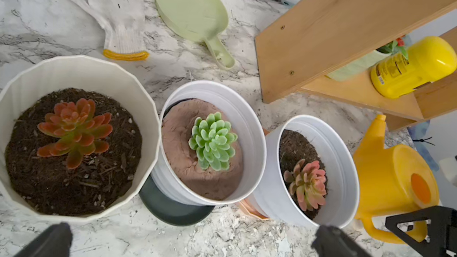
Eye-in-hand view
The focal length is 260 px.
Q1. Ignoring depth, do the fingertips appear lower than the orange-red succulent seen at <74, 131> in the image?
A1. yes

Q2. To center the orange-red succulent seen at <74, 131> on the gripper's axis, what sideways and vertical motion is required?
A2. left by 108 millimetres, down by 51 millimetres

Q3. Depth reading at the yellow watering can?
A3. ~368 millimetres

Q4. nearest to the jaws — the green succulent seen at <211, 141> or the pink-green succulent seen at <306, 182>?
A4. the green succulent

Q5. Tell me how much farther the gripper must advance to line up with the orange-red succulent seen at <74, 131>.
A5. ~135 millimetres

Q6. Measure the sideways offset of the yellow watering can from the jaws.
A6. right by 283 millimetres

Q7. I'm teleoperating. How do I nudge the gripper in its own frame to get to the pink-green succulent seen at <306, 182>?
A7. right by 142 millimetres, down by 155 millimetres, forward by 181 millimetres

